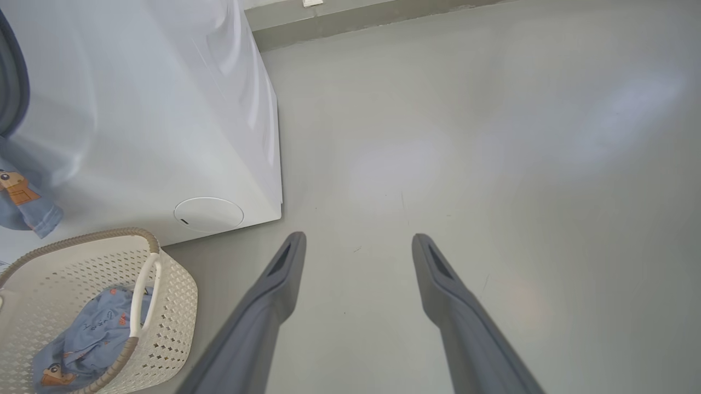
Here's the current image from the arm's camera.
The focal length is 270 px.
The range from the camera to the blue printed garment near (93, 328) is 40.6 cm.
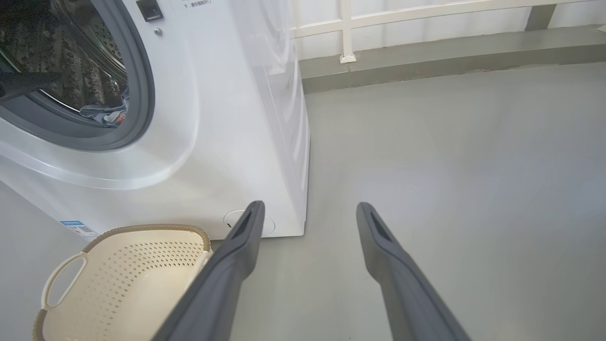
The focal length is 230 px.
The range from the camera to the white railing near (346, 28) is 89.4 cm.
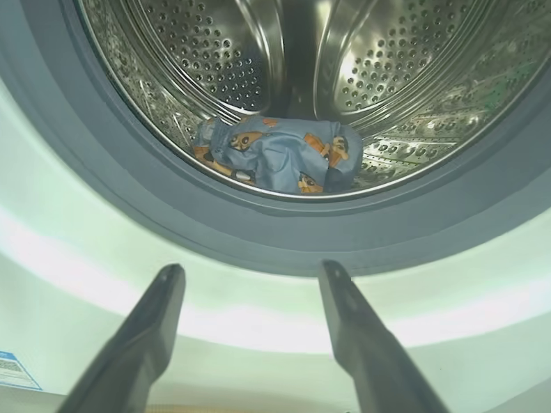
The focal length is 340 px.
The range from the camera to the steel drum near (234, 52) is 48.8 cm.
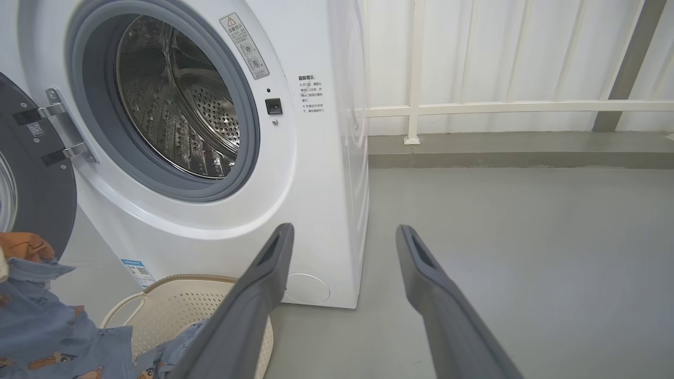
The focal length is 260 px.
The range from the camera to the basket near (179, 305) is 56.0 cm.
